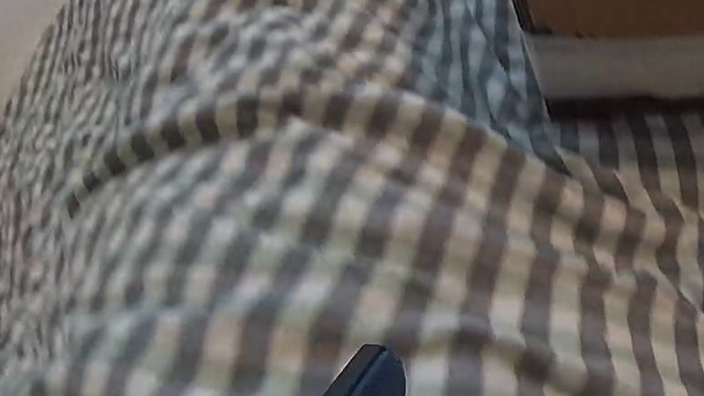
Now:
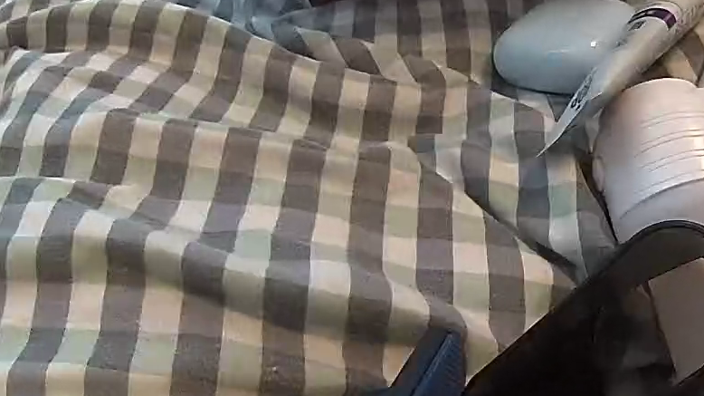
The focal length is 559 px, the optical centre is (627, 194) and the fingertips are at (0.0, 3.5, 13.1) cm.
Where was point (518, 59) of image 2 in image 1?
out of view
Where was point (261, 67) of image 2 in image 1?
[536, 185]
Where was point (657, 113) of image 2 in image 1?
out of view
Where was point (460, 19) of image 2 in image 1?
[689, 161]
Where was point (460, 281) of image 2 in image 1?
out of view
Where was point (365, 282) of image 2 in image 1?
[646, 376]
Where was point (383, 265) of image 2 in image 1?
[656, 365]
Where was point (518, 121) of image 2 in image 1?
out of view
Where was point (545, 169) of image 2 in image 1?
out of view
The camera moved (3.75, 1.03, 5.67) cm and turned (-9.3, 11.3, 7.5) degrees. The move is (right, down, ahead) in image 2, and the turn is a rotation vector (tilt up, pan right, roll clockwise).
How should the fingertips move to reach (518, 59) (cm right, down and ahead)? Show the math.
Match in image 1: out of view, so can't triangulate
Depth by eye ≈ 19.2 cm
Right of the camera ≈ -3.9 cm
Down from the camera ≈ -4.8 cm
From the fingertips = (right, down, depth) − fingertips = (-3.9, -4.8, 19.2) − (0.0, 3.5, 13.1) = (-3.9, -8.3, 6.1) cm
Would the fingertips close on that exact spot? no
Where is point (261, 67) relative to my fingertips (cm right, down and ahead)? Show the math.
Match in image 1: (536, 185)
Lens distortion: too large to triangulate
Depth by eye ≈ 15.1 cm
Right of the camera ≈ -12.0 cm
Down from the camera ≈ -4.2 cm
From the fingertips = (right, down, depth) − fingertips = (-12.0, -4.2, 15.1) − (0.0, 3.5, 13.1) = (-12.0, -7.7, 2.0) cm
Would the fingertips close on that exact spot? no
